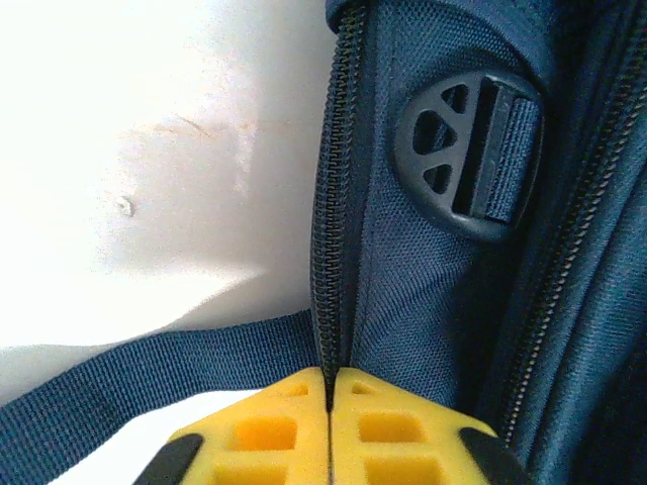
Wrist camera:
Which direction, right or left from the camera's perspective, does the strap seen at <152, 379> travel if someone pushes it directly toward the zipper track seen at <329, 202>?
right

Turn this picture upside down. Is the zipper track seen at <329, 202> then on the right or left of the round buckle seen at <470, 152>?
right

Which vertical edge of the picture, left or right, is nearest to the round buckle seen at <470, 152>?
right

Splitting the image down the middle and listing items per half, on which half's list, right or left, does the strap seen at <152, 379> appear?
left

